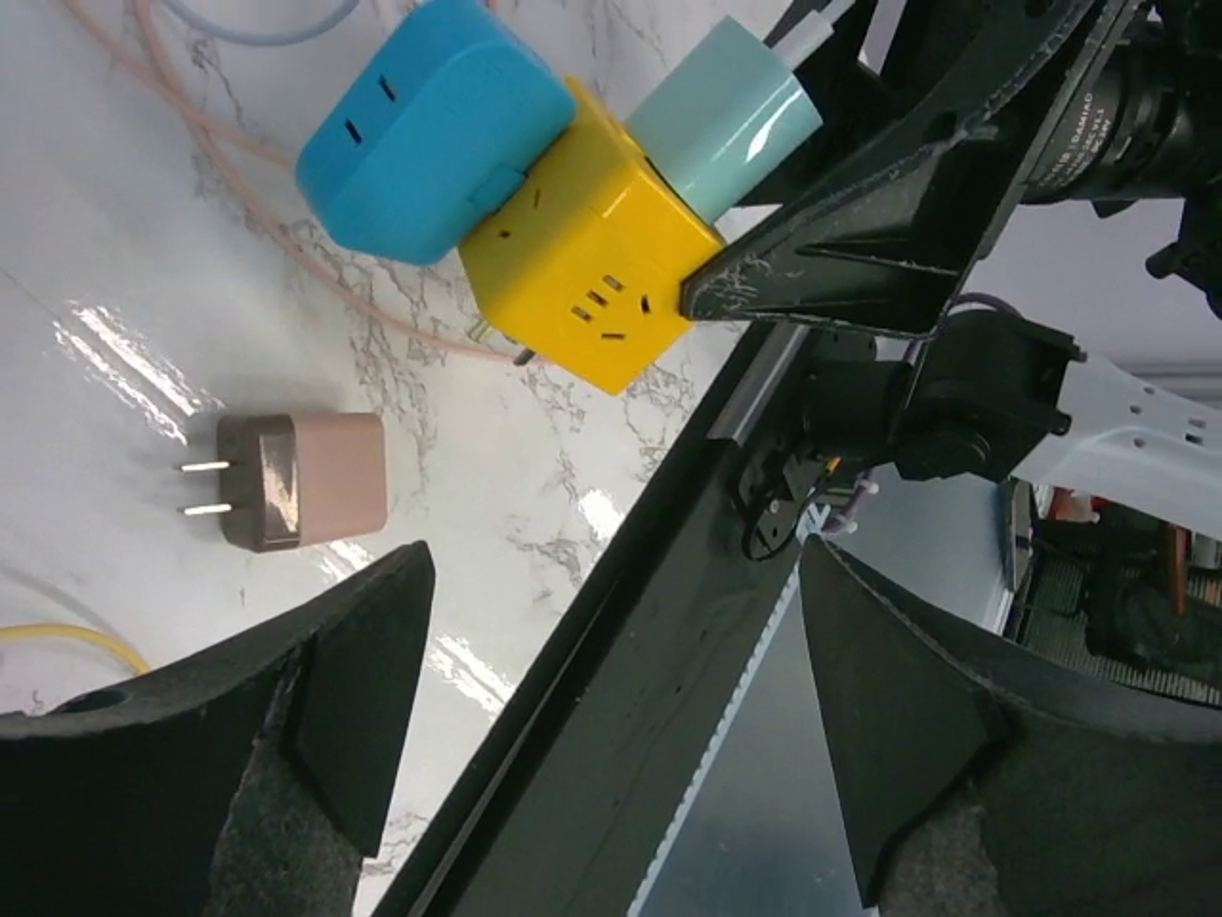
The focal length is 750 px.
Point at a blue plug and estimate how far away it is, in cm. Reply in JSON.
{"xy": [434, 134], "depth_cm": 17.1}
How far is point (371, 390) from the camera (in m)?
0.27
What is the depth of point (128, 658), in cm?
21.6
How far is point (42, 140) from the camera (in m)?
0.19
